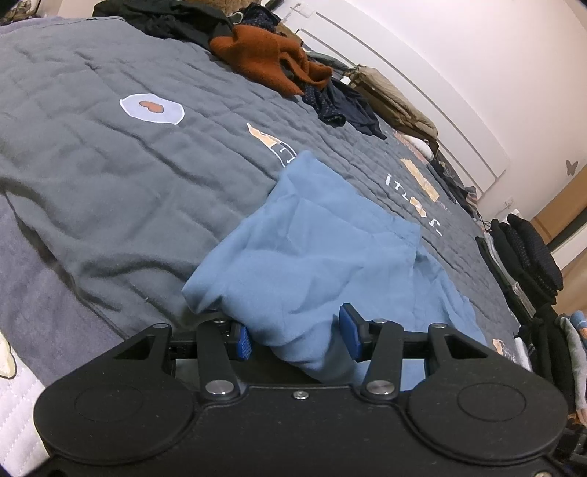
- depth order the point at (283, 296) vs the point at (247, 13) - farther: The point at (247, 13).
- spatial distance the point at (247, 13) to the point at (465, 144): 1640 mm.
- the point at (383, 42) distance from lens: 1345 mm.
- the point at (283, 296)–the point at (383, 42) distance: 1849 mm.
- the point at (289, 240) depth: 183 mm.
- the point at (465, 144) depth: 1546 mm.
- measured depth of the point at (315, 366): 135 mm.
